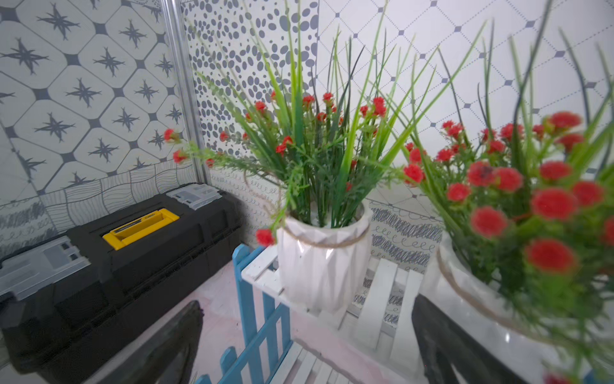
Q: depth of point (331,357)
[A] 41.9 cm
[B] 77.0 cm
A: [A] 41.9 cm
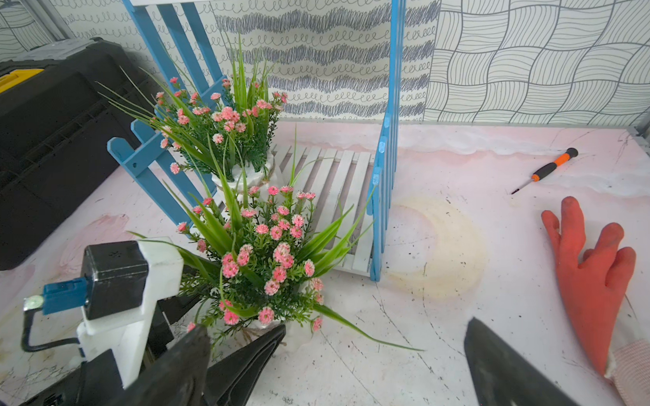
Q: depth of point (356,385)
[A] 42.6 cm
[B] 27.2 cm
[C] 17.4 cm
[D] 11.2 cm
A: [B] 27.2 cm
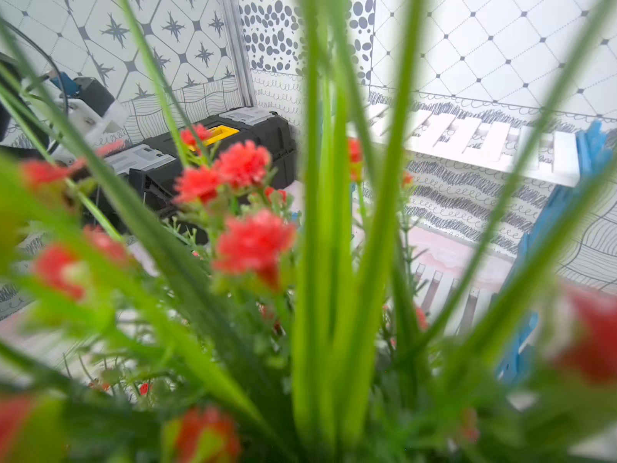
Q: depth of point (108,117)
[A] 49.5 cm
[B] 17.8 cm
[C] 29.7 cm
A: [C] 29.7 cm
